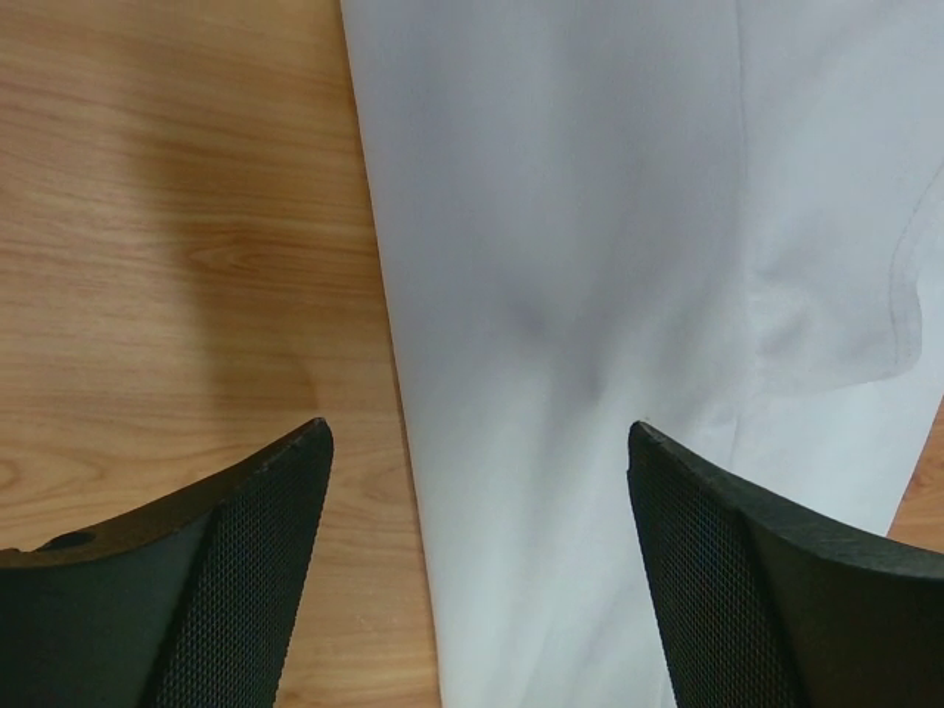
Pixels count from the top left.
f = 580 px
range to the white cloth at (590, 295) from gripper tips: 5.4 centimeters.
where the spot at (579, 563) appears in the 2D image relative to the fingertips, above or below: Below.
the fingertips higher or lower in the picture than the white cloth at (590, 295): Lower.
